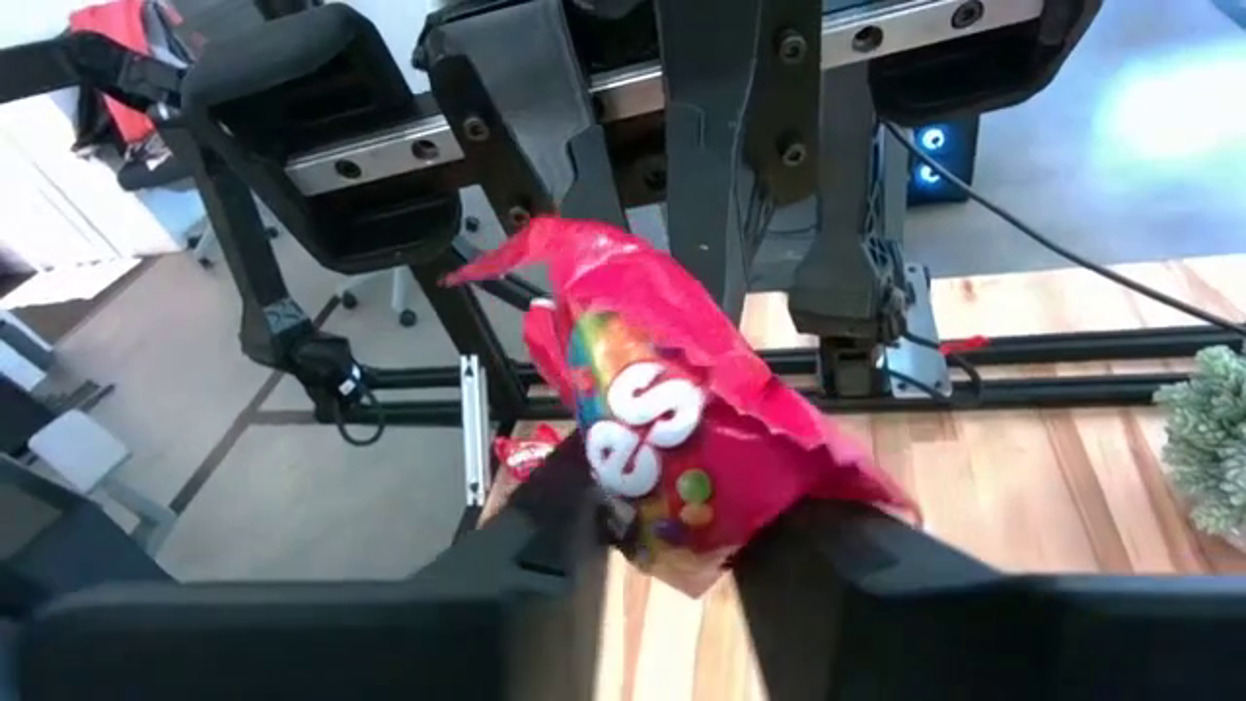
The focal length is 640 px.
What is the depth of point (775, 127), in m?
0.130
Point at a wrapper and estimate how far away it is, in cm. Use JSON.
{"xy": [711, 444], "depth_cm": 7.8}
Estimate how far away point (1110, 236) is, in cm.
184.0
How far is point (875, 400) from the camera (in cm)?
59.0
